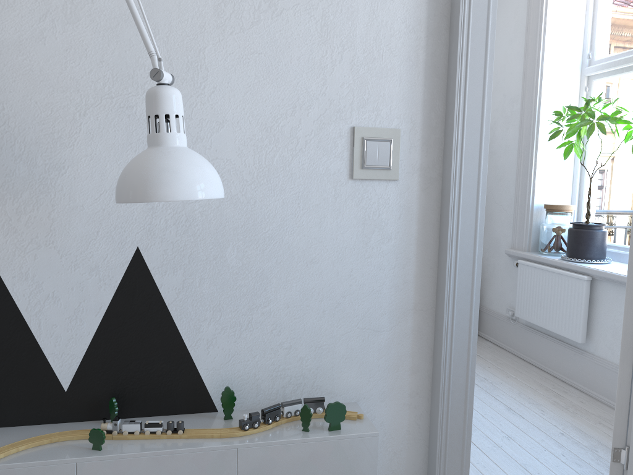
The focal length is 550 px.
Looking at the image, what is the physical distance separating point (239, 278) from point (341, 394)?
410 millimetres

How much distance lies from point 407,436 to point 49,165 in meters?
1.12

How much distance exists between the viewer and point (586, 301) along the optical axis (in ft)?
10.4

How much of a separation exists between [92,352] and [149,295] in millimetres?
183

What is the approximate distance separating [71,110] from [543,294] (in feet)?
10.2

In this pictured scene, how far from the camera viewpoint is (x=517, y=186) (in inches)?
154

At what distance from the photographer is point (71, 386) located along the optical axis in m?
1.27

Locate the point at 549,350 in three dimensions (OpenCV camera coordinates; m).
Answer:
(1.51, 0.70, 3.55)

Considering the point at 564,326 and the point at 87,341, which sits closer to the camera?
the point at 87,341

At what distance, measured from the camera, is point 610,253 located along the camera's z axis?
348 cm

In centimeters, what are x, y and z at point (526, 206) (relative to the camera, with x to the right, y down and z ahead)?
(146, -24, 380)

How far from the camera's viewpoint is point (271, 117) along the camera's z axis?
1.30 metres

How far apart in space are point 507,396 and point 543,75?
6.92ft

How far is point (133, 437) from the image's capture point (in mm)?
1203

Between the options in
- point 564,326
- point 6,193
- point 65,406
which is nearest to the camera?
point 6,193

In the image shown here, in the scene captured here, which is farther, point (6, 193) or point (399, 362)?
point (399, 362)

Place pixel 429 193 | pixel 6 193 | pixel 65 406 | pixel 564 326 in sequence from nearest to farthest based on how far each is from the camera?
pixel 6 193 < pixel 65 406 < pixel 429 193 < pixel 564 326

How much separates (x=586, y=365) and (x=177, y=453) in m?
2.81

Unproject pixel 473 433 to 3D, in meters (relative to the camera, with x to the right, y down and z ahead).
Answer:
(0.76, 0.93, 2.66)

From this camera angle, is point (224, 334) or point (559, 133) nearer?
point (224, 334)

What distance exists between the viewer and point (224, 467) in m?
1.19

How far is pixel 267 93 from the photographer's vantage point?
1297 mm

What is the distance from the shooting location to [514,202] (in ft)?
12.9
